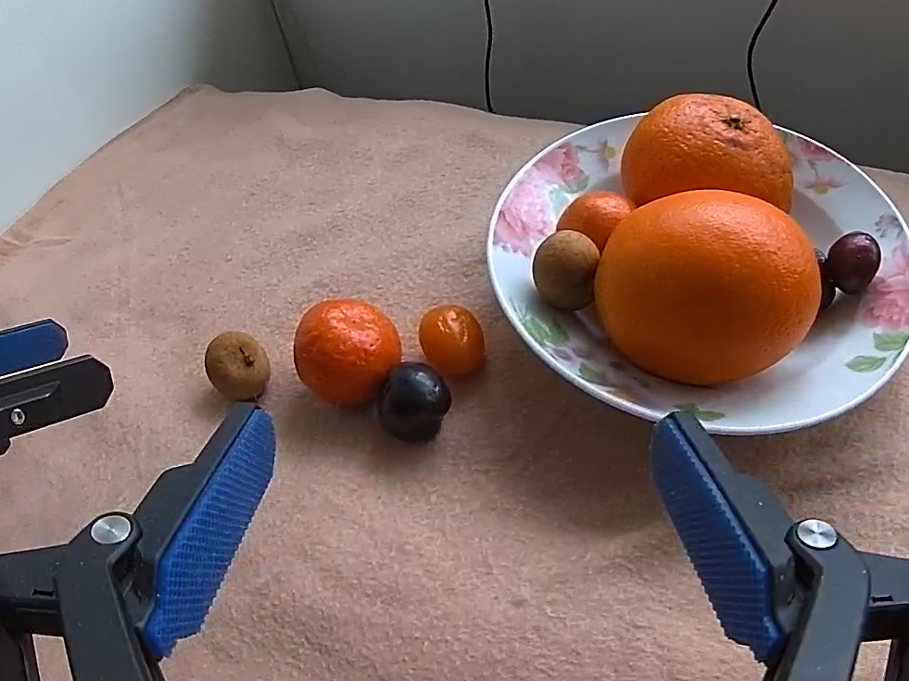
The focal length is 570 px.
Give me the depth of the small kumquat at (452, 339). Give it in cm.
20.5cm
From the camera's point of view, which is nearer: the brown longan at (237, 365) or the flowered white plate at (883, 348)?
The flowered white plate
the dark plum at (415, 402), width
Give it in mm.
24mm
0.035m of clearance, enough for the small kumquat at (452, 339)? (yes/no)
Yes
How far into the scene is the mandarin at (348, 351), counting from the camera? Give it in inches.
7.7in
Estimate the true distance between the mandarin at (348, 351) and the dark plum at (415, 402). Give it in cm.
3.0cm
